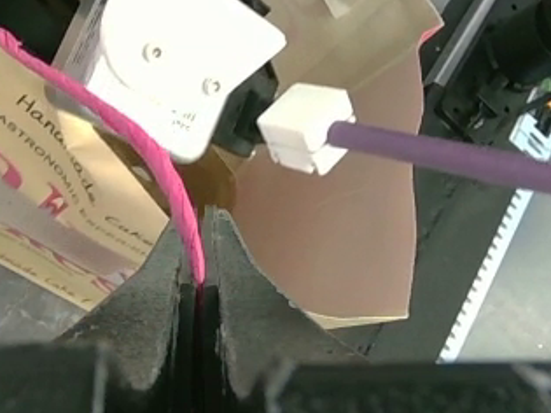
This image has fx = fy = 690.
How far away does the spot at pixel (x=319, y=345) sit from the point where this was shot in cm? Answer in a sentence.

The depth is 8.1cm.

Is the spot at pixel (x=452, y=77) further back in the scene than the spot at pixel (x=165, y=286)?

yes

Is it the spot at pixel (x=16, y=303) or the spot at pixel (x=543, y=235) that's farther from the camera? Tell me briefly.

Looks like the spot at pixel (x=543, y=235).

How far is the spot at pixel (x=452, y=105) from where the picture was taken in cm? Tell me briefly.

About 58.9cm from the camera.

What depth would a depth sensor at the camera report for the spot at pixel (x=464, y=30) in cm? Answer in a sentence.

It's roughly 62.2cm from the lens.

